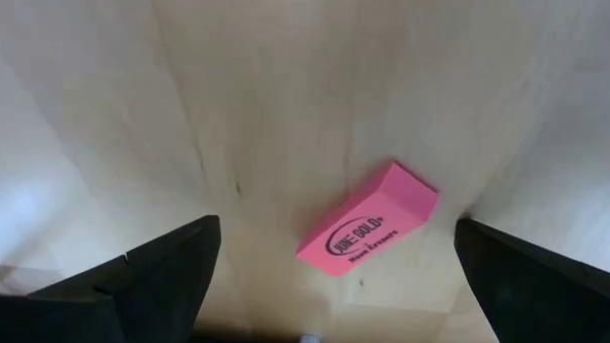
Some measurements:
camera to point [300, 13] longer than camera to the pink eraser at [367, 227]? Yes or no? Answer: No
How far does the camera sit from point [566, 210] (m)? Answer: 0.096m
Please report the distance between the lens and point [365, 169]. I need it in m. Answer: 0.097m
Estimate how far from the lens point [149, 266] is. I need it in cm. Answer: 7.0cm
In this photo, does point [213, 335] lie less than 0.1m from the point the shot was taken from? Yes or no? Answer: No
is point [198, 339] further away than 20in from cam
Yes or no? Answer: No
